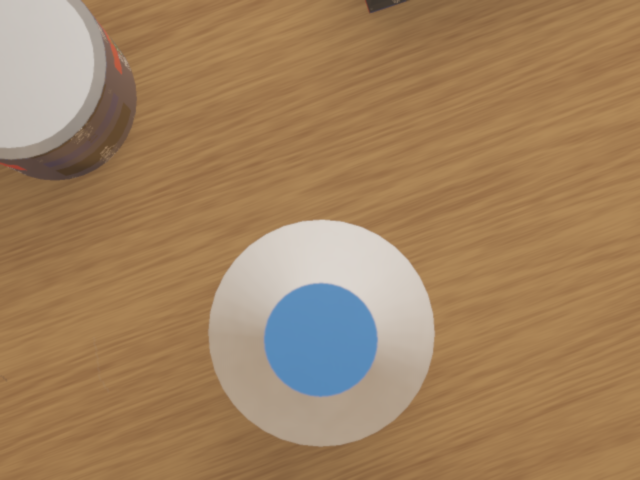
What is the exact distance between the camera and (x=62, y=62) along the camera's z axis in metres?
0.608

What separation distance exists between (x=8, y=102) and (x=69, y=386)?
15.9 centimetres

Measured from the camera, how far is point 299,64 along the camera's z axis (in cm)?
71.9

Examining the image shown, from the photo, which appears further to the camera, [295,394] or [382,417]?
[382,417]

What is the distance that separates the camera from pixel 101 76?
0.611 meters

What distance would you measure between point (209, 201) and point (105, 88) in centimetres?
11.2

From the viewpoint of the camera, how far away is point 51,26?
1.997 ft

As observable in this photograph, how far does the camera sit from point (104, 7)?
0.720 meters

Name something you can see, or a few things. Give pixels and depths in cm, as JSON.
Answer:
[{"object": "bottle", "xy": [321, 333], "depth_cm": 41.3}]

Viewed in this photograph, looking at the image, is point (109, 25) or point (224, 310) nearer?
point (224, 310)

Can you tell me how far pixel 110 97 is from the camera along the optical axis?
0.635 m

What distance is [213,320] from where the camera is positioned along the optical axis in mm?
524

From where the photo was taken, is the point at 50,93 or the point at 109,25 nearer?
the point at 50,93

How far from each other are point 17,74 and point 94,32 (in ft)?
0.111

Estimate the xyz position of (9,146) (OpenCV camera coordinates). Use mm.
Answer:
(-120, -36, 607)

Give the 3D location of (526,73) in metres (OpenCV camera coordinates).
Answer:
(0.095, -0.076, 0.718)

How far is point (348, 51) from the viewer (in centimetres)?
71.9

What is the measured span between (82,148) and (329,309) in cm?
26.0
